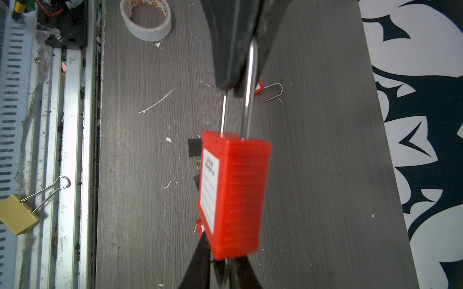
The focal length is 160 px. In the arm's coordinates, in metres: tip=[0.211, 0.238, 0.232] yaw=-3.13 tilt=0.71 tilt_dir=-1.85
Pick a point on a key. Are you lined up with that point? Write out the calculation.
Key: at (227, 272)
Where the gripper would land if lowered straight down: (219, 238)
Gap right in the picture ≈ -0.002 m
Gap up in the picture ≈ -0.007 m
Picture right, in the arm's axes = (cos(yaw), sin(yaw)) = (cos(-3.13), sin(-3.13)) = (-1.000, -0.012)
Picture up, in the arm's axes = (-sin(yaw), cos(yaw)) = (0.012, -1.000)
Move = gap right × picture right + gap up × picture up = -0.002 × (-1.000, -0.012) + (-0.007) × (0.012, -1.000) = (0.002, 0.007) m
Target = tip + move = (0.211, 0.238) + (0.002, 0.007) = (0.213, 0.245) m
Distance to move = √(0.002² + 0.007²) = 0.007 m
Lined up (within 0.02 m)? 0.007 < 0.02, so yes
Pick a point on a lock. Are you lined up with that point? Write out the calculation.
Lock: at (240, 195)
Where the gripper would land if lowered straight down: (219, 238)
Gap right in the picture ≈ -0.002 m
Gap up in the picture ≈ 0.025 m
Picture right, in the arm's axes = (cos(yaw), sin(yaw)) = (cos(-3.13), sin(-3.13)) = (-1.000, -0.012)
Picture up, in the arm's axes = (-sin(yaw), cos(yaw)) = (0.012, -1.000)
Move = gap right × picture right + gap up × picture up = -0.002 × (-1.000, -0.012) + 0.025 × (0.012, -1.000) = (0.002, -0.025) m
Target = tip + move = (0.211, 0.238) + (0.002, -0.025) = (0.213, 0.213) m
Distance to move = √(0.002² + (-0.025)²) = 0.025 m
Lined up (within 0.02 m)? 0.025 ≥ 0.02, so no
